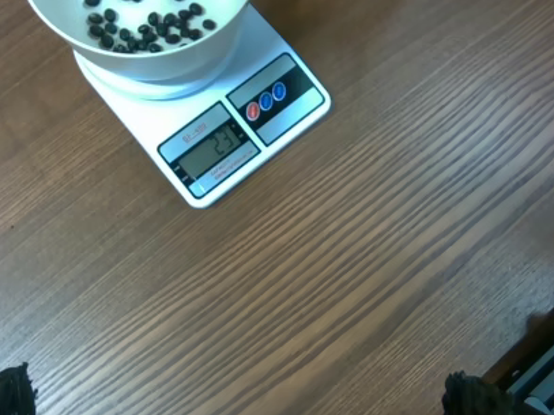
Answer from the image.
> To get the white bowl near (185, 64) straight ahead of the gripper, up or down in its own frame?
It's up in the gripper's frame.
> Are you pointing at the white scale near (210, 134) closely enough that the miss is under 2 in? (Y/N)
Y
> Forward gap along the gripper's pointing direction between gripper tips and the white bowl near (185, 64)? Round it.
Estimated 10 in.
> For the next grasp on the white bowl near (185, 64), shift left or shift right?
I'd say left.
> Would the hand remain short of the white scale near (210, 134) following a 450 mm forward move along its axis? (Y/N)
N
